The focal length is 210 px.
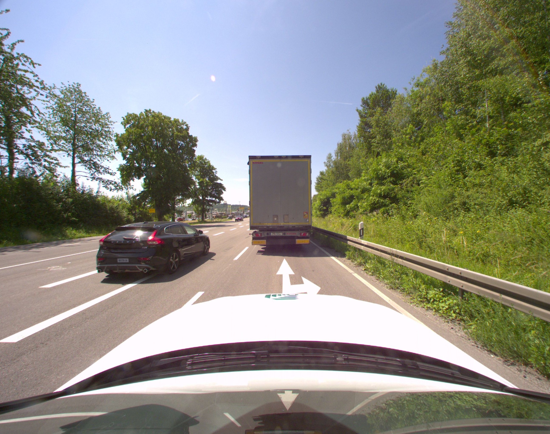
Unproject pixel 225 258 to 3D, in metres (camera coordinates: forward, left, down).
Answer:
(7.45, 1.94, 1.54)

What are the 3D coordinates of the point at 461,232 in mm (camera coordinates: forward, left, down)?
(6498, -5779, 525)

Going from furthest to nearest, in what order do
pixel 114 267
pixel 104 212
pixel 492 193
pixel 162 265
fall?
pixel 104 212 → pixel 492 193 → pixel 162 265 → pixel 114 267

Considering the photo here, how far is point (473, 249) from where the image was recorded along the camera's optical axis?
19.2 feet

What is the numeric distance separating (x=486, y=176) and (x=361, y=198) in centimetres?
1089

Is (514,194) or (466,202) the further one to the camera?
(466,202)

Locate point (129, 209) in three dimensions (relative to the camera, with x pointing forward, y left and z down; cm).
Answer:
(3398, 2469, -104)

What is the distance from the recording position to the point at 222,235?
54.2 ft

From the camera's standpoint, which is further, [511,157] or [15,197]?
[15,197]

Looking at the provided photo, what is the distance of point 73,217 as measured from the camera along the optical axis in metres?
20.9

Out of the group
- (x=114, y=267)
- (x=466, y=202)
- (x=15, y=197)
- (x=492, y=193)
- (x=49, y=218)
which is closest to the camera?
(x=114, y=267)

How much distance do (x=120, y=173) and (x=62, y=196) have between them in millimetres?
9303

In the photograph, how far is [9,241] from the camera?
14.5 meters

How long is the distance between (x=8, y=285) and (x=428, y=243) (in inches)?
474

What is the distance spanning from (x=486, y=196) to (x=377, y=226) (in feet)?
17.1

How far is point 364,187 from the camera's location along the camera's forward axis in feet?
51.4

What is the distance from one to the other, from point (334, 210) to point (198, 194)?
131ft

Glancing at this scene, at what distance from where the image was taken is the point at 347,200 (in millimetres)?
21091

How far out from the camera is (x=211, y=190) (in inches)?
2322

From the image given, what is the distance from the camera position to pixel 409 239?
28.1ft

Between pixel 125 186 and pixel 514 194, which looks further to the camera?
pixel 125 186

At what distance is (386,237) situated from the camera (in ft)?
34.9

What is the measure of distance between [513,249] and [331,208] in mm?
23097
